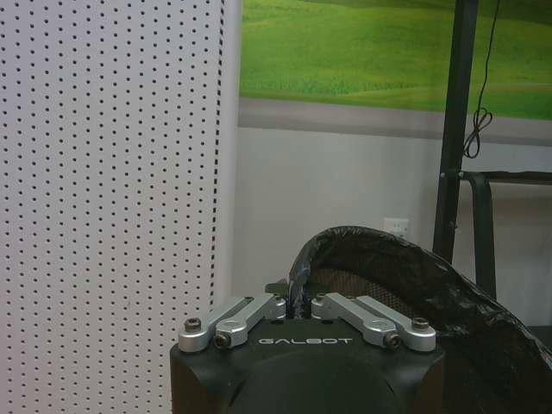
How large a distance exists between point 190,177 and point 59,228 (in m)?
0.192

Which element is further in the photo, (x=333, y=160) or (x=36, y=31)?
(x=333, y=160)

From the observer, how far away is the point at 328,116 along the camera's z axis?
1.024m

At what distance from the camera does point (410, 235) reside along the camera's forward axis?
1.089 metres

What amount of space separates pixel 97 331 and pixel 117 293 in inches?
2.50

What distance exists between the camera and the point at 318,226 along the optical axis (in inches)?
41.42

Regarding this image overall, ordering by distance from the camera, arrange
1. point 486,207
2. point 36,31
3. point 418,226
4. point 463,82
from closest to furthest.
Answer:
point 36,31 → point 486,207 → point 463,82 → point 418,226

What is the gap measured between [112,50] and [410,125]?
2.888ft

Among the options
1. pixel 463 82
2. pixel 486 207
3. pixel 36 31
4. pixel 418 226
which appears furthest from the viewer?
pixel 418 226

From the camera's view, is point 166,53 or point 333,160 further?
point 333,160

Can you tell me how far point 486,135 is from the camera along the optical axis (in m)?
1.094

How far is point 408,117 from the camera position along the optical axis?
1.055 meters

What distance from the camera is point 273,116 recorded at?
3.297ft

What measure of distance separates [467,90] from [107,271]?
97.3cm

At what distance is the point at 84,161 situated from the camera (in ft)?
1.516

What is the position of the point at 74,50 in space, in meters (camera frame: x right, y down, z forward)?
(-0.273, -0.218, 0.452)

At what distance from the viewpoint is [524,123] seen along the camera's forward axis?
110.6cm

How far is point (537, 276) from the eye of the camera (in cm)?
116.7

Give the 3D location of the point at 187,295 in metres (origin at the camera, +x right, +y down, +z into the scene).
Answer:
(-0.132, 0.122, 0.495)

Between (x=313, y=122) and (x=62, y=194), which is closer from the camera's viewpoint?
(x=62, y=194)

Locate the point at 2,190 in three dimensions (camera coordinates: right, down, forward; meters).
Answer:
(-0.371, -0.030, 0.452)

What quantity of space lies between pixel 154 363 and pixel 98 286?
0.140 metres

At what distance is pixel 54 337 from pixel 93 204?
199 millimetres
